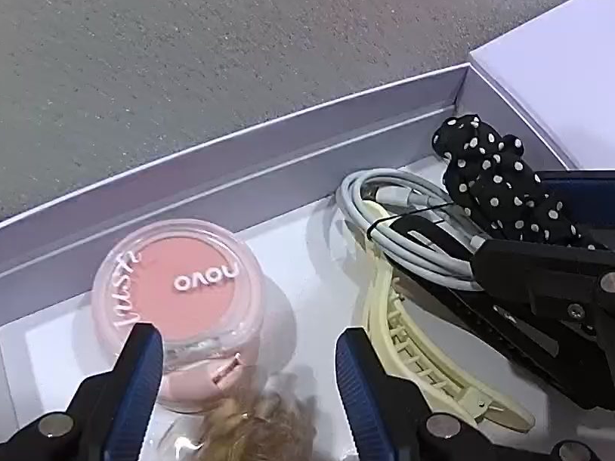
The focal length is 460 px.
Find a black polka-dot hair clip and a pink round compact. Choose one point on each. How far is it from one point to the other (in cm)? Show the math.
Black polka-dot hair clip: pixel (500, 192), depth ≈ 13.7 cm
Pink round compact: pixel (185, 277), depth ≈ 14.4 cm
Offset in the image plane ≈ 10.7 cm
Depth offset = 14.4 - 13.7 = 0.7 cm
Total distance = √(offset in the image plane² + depth offset²) = √(10.7² + 0.7²) = 10.7 cm
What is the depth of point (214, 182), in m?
0.159
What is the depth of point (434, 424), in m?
0.075
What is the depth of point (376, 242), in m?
0.157
